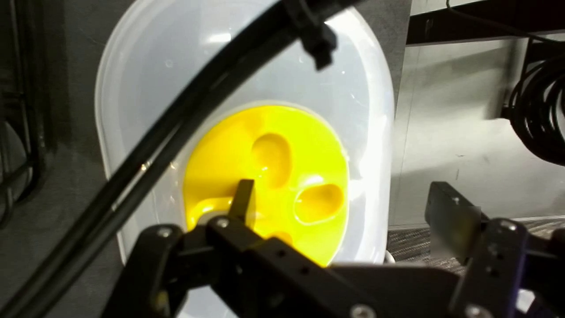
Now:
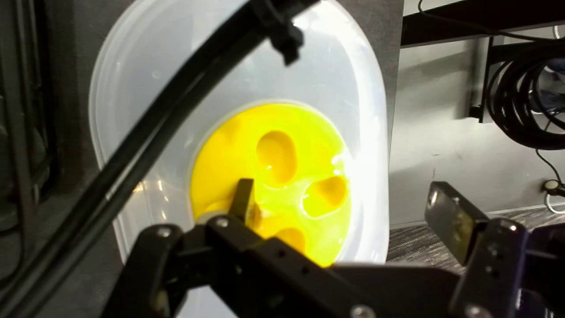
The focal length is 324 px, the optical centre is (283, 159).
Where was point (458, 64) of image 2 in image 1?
[493, 61]
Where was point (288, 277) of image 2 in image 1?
on the gripper
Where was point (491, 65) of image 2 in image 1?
[530, 63]
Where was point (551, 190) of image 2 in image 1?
out of view
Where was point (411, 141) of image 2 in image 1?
[435, 140]
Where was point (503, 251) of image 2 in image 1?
on the gripper
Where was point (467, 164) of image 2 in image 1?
[494, 167]
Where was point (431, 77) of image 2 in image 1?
[461, 74]
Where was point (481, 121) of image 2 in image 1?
hidden
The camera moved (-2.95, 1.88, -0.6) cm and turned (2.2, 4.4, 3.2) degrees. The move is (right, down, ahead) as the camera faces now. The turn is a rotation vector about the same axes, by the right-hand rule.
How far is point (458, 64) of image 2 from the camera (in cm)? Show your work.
Same point in image 1: (493, 61)
Lens distortion: small
Without the rotation = (493, 61) rotated by (-2.2, -4.4, -3.2) degrees = (452, 68)
Shift in x = 452 − 458 = -6 px, too small to triangulate
Depth by eye ≈ 138.4 cm
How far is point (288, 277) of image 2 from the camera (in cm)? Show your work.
Same point in image 1: it moves with the camera, so can't triangulate
Depth by eye ≈ 8.2 cm
